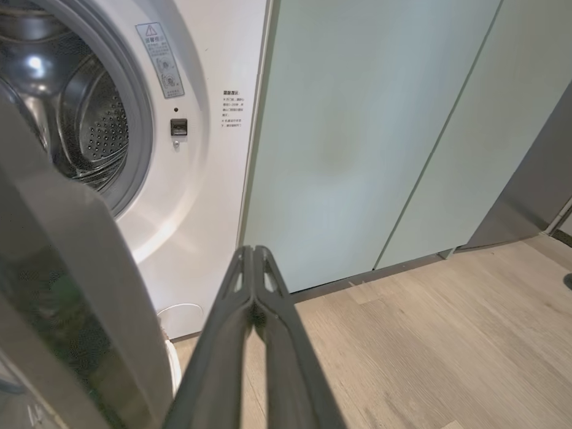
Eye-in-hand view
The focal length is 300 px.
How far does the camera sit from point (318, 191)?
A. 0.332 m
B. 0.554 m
B

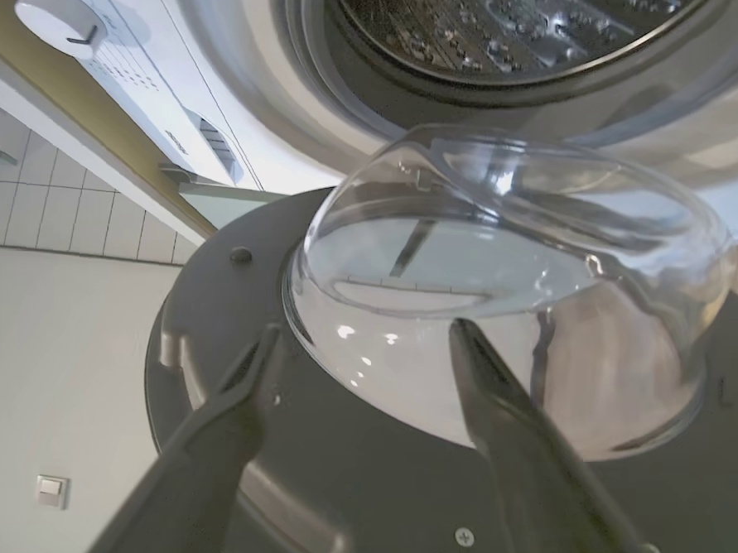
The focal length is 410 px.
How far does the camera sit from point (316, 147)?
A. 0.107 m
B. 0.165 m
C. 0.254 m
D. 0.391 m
D

